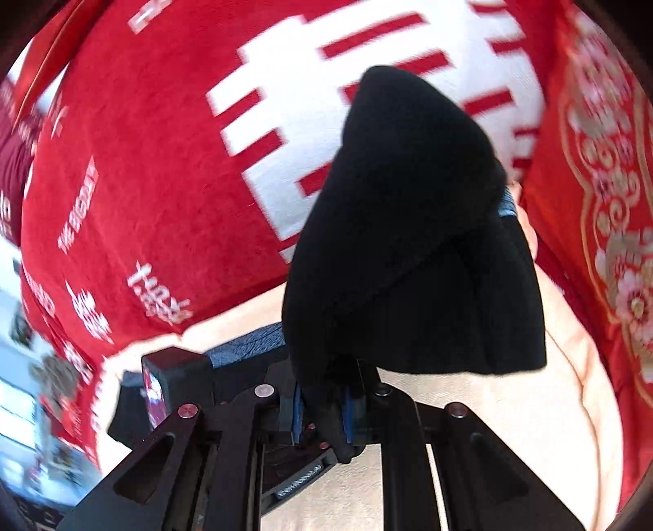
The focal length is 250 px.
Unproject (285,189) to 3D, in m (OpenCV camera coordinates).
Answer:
(-0.036, -0.090, 0.244)

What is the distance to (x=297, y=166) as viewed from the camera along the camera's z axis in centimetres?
22.8

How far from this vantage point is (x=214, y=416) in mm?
68

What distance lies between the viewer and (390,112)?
0.068 m

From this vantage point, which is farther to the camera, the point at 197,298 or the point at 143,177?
the point at 197,298

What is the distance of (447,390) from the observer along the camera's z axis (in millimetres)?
184

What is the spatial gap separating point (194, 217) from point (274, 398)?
0.255 m

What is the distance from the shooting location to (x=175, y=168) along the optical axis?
9.09 inches

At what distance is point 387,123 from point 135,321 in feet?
1.951

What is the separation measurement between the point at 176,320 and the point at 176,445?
423mm

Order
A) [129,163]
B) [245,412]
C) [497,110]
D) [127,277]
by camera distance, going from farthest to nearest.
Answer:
[127,277], [129,163], [497,110], [245,412]

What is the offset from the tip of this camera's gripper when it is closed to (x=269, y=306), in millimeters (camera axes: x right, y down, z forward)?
(-68, 0, 191)

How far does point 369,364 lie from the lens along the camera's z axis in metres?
0.098

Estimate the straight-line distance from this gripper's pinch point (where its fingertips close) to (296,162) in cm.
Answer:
17.8

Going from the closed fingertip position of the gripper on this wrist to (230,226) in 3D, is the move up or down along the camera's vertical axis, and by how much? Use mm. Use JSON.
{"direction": "up", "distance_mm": 96}

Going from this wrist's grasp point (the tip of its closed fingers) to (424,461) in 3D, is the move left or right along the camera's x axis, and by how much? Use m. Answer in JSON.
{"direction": "right", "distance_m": 0.025}

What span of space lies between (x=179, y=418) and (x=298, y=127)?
23.4cm

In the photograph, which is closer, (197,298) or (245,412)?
(245,412)

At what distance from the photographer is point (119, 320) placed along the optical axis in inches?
17.45

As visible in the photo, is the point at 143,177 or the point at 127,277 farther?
the point at 127,277

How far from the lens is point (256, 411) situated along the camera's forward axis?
0.071m

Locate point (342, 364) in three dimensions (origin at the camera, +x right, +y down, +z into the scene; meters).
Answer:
(0.009, 0.036, 0.101)

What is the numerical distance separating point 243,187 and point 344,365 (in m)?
0.212

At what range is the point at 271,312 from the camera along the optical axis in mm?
314

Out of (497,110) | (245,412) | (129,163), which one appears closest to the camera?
(245,412)

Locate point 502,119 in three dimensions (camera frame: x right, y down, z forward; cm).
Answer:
(18.7, -16.4, 17.0)

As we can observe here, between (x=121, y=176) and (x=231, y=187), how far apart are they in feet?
0.597
